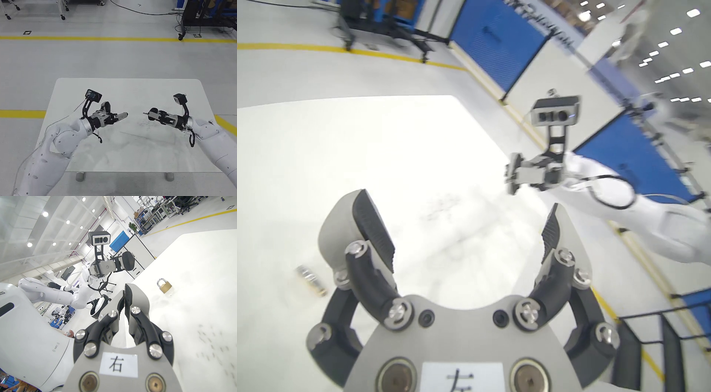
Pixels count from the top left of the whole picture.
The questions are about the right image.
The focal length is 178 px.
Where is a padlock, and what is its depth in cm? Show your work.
Position in the image: (310, 280)
Edges: (299, 266), (326, 295)
Span in pixels = sqrt((326 - 299)^2 + (295 - 266)^2) = 40 px
Actual span: about 5.2 cm
Depth = focal length * actual span / span in pixels = 178 * 5.2 / 40 = 23.1 cm
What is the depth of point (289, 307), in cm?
19.7
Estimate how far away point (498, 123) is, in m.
2.475
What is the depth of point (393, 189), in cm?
35.1
